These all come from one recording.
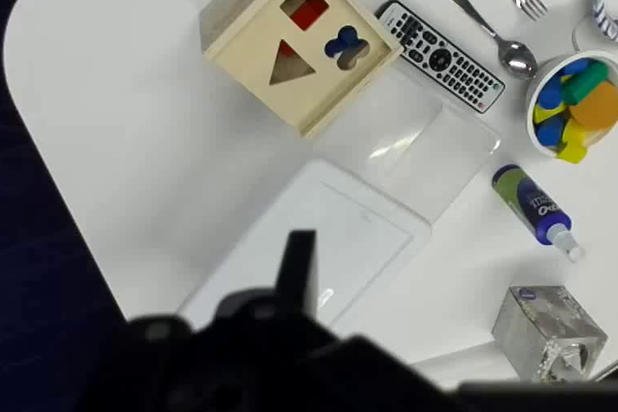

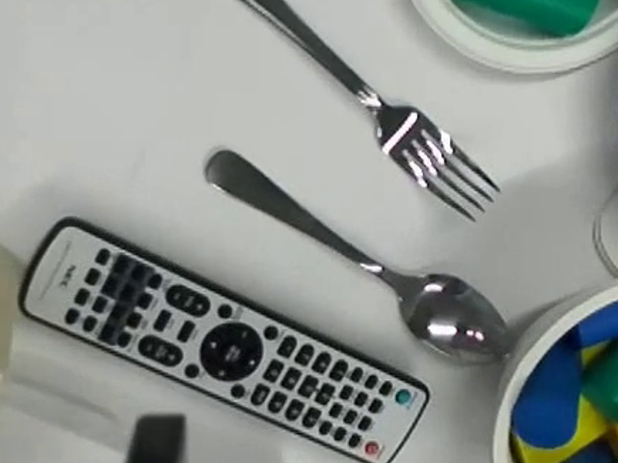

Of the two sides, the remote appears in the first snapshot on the right.
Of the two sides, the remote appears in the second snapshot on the left.
